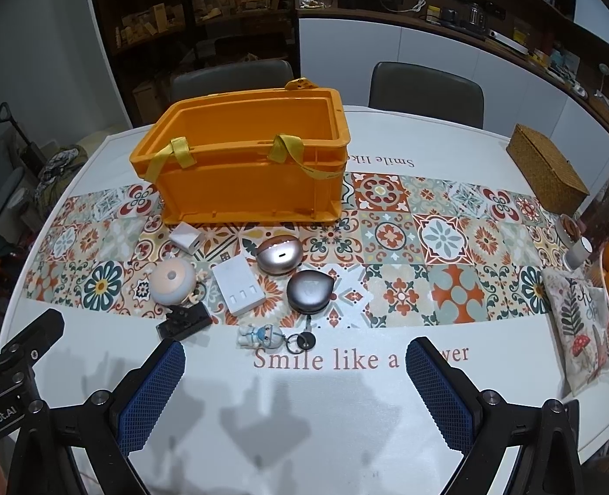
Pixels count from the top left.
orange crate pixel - <248, 169>
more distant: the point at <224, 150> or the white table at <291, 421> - the point at <224, 150>
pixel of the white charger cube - <186, 238>
